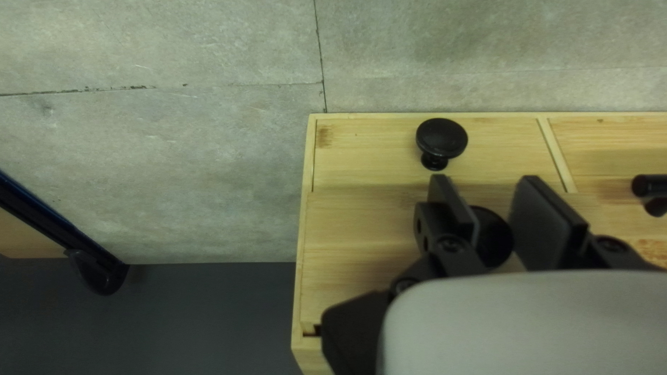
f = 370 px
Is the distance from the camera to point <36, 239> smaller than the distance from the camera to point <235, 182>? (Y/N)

N

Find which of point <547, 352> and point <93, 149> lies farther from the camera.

point <93, 149>

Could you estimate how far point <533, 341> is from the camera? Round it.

3 inches

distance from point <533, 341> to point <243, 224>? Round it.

15 inches

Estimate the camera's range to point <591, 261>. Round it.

4 inches

